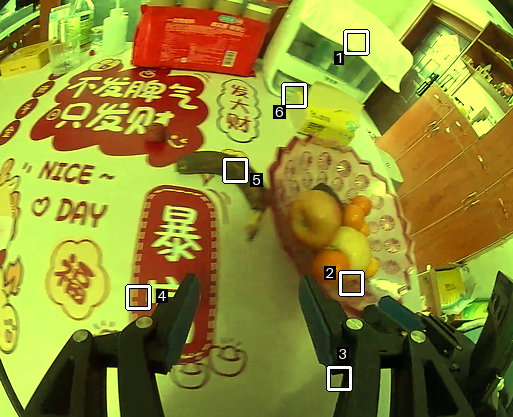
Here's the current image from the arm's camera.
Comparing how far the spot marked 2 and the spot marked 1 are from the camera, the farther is the spot marked 1.
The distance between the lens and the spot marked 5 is 29.8 centimetres.
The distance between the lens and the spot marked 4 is 20.2 centimetres.
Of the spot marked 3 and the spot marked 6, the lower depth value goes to the spot marked 3.
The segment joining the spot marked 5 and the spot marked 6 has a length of 27.8 centimetres.
